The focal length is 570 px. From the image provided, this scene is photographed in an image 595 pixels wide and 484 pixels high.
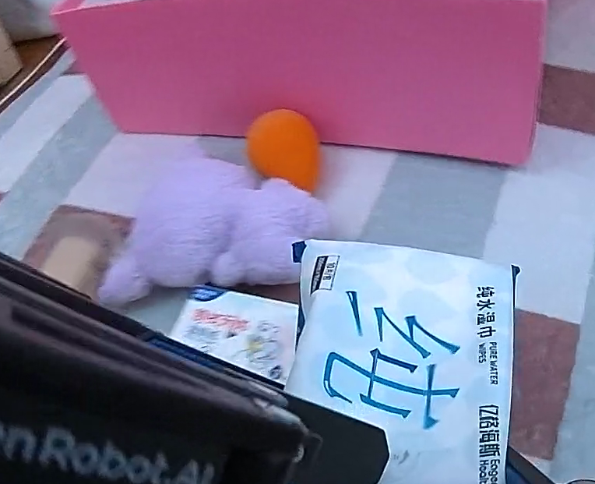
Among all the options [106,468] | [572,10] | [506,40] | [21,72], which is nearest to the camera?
[106,468]

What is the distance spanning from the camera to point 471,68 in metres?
0.247

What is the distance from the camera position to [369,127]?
0.305m

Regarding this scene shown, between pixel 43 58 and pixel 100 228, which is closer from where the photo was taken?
pixel 100 228

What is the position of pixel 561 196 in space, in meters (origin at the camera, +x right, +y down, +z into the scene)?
(0.134, -0.027, 0.279)

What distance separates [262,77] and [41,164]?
18.2cm

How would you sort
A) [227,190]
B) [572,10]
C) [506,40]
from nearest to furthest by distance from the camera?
1. [506,40]
2. [227,190]
3. [572,10]

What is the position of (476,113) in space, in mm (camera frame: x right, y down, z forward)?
(84, -63, 268)

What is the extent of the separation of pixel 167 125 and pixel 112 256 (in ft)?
0.330

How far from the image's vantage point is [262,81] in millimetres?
298

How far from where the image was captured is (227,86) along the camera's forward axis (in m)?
0.307

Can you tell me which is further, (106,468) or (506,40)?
(506,40)

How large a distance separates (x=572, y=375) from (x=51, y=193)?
12.52 inches

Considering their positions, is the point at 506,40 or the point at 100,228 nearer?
the point at 506,40

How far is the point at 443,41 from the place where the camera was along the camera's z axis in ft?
0.785

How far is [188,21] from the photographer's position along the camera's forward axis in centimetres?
27.4

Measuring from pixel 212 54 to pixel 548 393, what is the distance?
0.227 m

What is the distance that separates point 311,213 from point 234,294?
0.051 m

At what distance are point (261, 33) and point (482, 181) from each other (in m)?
0.135

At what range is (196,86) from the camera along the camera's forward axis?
1.031ft

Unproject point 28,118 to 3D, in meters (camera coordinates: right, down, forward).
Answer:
(-0.214, -0.103, 0.426)

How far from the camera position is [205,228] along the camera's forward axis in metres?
0.264

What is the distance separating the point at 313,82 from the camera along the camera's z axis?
0.290 m
